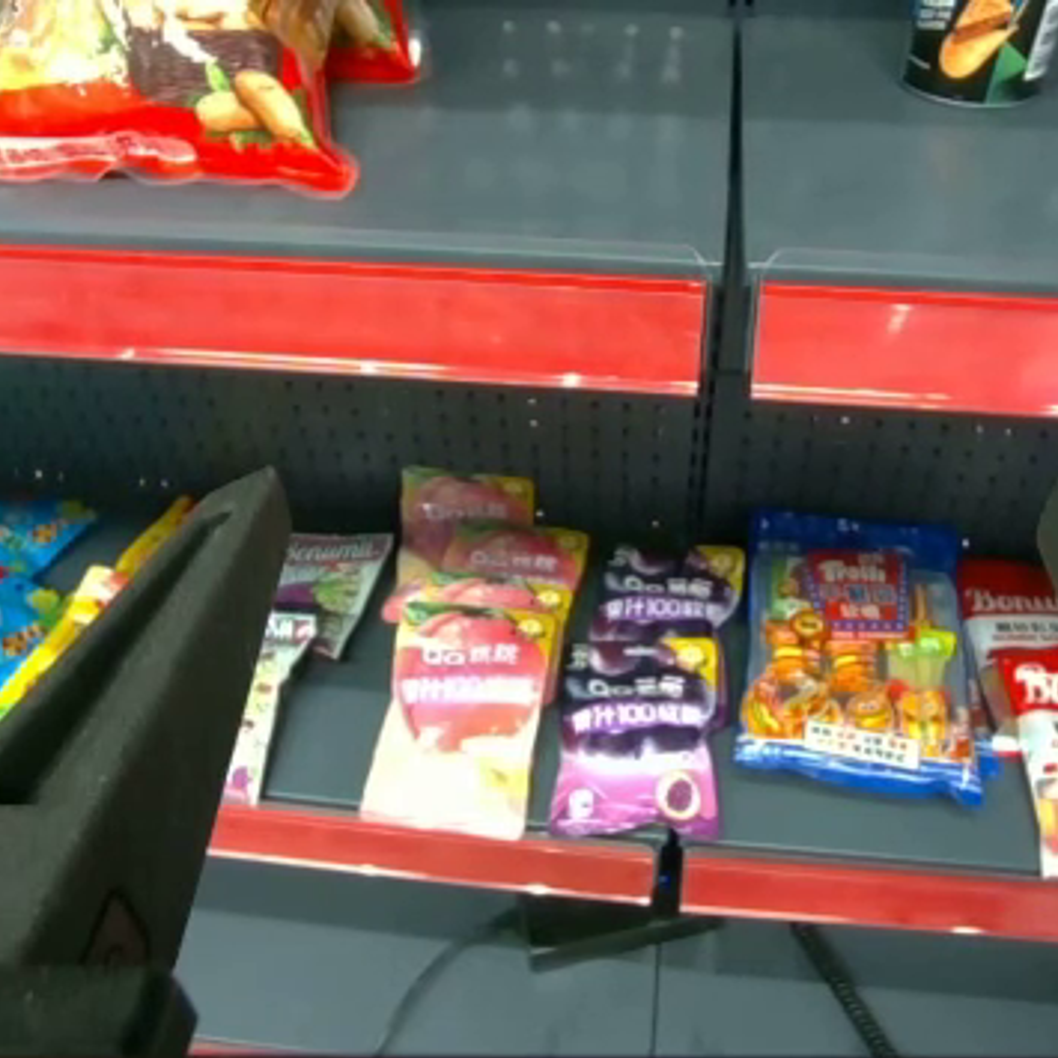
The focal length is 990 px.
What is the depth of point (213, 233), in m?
0.360
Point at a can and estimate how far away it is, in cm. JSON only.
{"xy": [973, 46], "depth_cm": 43.6}
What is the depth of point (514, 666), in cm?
67.8
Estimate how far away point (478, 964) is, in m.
0.910
